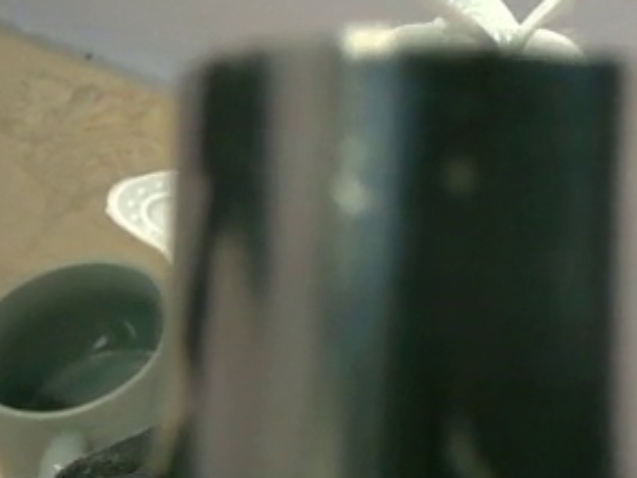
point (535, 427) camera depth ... 0.08 metres.
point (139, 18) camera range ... 0.75 metres.
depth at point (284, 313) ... 0.09 metres.
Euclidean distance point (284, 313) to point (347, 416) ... 0.01 metres.
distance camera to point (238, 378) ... 0.09 metres.
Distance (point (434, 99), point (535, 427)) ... 0.03 metres.
